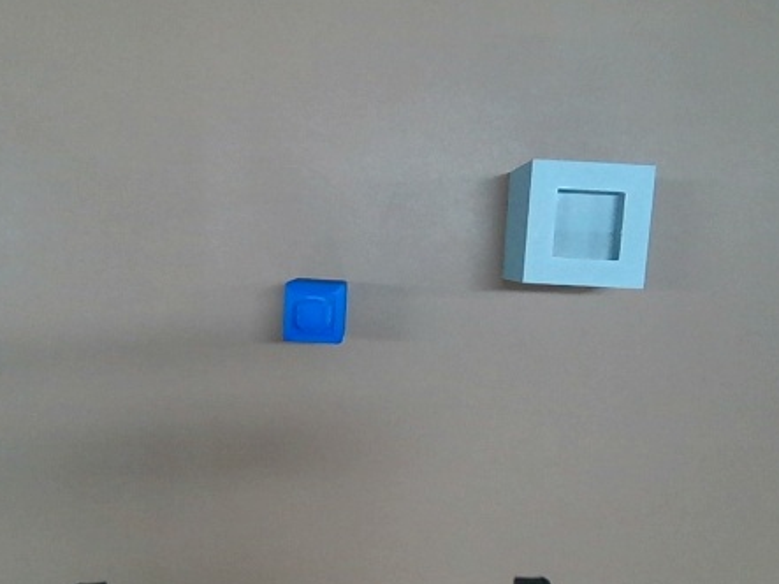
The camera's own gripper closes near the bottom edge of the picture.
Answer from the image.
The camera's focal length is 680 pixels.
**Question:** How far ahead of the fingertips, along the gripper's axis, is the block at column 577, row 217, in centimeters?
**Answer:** 36.5 centimeters

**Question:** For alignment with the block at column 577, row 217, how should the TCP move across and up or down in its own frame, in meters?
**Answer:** 0.169 meters right, then 0.101 meters up

